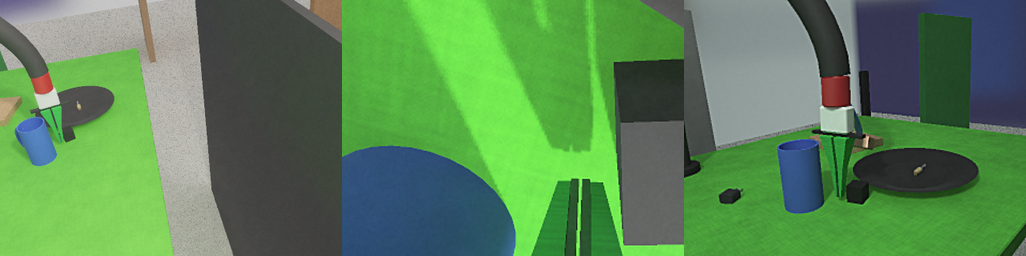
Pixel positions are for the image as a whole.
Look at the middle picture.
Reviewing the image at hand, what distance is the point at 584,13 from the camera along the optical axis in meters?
0.076

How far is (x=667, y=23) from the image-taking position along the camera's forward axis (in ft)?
0.237

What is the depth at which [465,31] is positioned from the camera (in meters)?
0.087

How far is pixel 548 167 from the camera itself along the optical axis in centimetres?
10.5

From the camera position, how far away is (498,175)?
0.364ft

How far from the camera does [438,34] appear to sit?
0.089 m

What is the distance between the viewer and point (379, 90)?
10.3 centimetres

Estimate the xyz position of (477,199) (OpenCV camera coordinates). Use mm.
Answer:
(-9, 21, 107)

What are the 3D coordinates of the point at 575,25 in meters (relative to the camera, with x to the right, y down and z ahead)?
(0.016, -0.026, 0.078)

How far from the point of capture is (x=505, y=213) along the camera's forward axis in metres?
0.116

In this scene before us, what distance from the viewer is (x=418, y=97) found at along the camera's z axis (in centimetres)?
10.2
